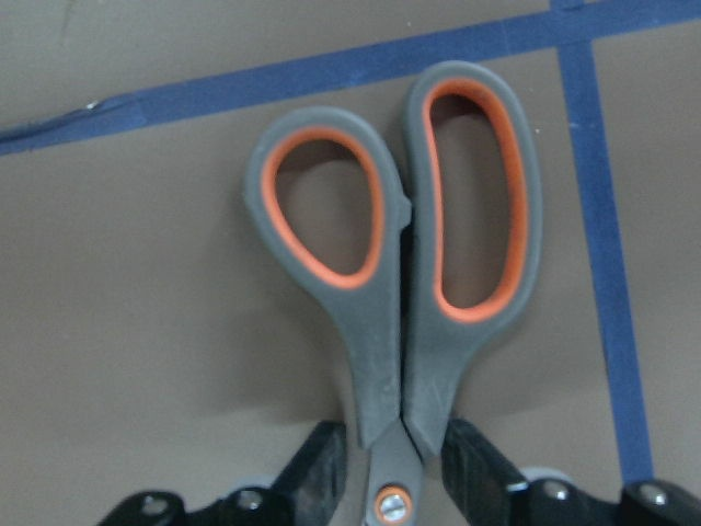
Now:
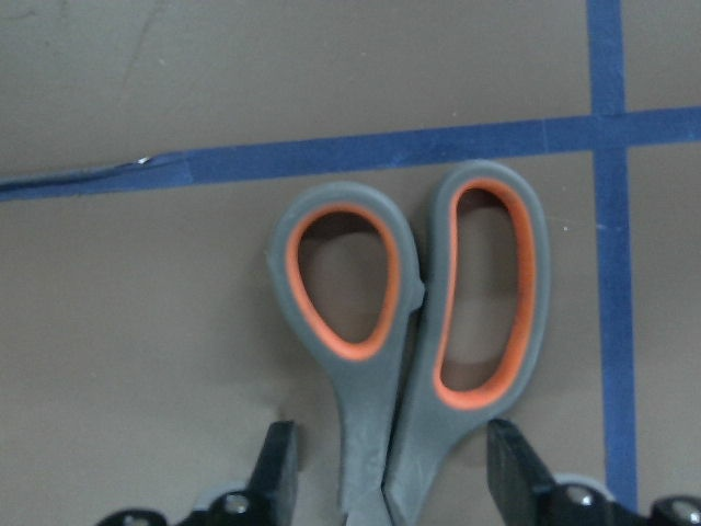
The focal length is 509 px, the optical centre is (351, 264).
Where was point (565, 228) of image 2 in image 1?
[537, 131]
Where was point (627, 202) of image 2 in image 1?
[597, 97]
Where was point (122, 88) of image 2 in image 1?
[63, 34]
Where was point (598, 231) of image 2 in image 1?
[571, 131]
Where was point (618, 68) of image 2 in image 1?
out of view
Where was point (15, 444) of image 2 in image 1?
out of view
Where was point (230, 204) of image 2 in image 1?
[188, 143]
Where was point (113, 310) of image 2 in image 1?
[80, 267]
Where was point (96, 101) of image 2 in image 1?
[38, 50]
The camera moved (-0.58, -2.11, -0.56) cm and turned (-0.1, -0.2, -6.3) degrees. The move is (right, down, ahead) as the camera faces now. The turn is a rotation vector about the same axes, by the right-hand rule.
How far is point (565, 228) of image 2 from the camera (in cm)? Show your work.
Match in image 1: (537, 131)
Lens distortion: small
Corrected for the turn = (537, 131) rotated by (0.1, 0.2, 6.3) degrees = (553, 151)
Shift in y = 151 - 228 = -77 px
Pixels from centre = 151 - 264 = -113 px
Depth = (focal length × move down - pixels from centre × move ahead) / shift = (509 × (-2.11) - (-113) × (-0.56)) / (-77) = (-1073.99 - 63.28) / (-77) = -1137.27 / (-77) = 14.8 cm
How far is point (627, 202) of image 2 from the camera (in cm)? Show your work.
Match in image 1: (597, 97)
Lens distortion: small
Corrected for the turn = (597, 97) rotated by (0.1, 0.2, 6.3) degrees = (616, 124)
Shift in y = 124 - 202 = -78 px
Pixels from centre = 124 - 264 = -140 px
Depth = (focal length × move down - pixels from centre × move ahead) / shift = (509 × (-2.11) - (-140) × (-0.56)) / (-78) = (-1073.99 - 78.4) / (-78) = -1152.39 / (-78) = 14.8 cm
